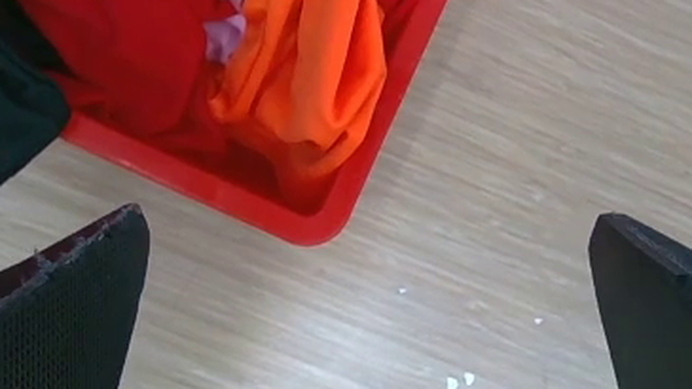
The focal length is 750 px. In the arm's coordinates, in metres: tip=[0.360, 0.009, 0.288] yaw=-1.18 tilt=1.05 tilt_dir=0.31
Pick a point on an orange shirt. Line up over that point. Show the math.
Orange shirt: pixel (296, 95)
Going straight down, the gripper lands at: (311, 251)
Offset right in the picture ≈ -0.012 m
Offset up in the picture ≈ 0.066 m
Picture right, in the arm's axes = (cos(yaw), sin(yaw)) = (cos(-1.18), sin(-1.18)) = (0.381, -0.925)
Picture up, in the arm's axes = (-sin(yaw), cos(yaw)) = (0.925, 0.381)
Move = offset right * picture right + offset up * picture up = -0.012 * (0.381, -0.925) + 0.066 * (0.925, 0.381) = (0.056, 0.036) m
Target = tip + move = (0.360, 0.009) + (0.056, 0.036) = (0.416, 0.045) m
Distance to move = sqrt(0.056^2 + 0.036^2) = 0.067 m
Lined up to begin with (within 0.02 m)? 0.067 >= 0.02, so no
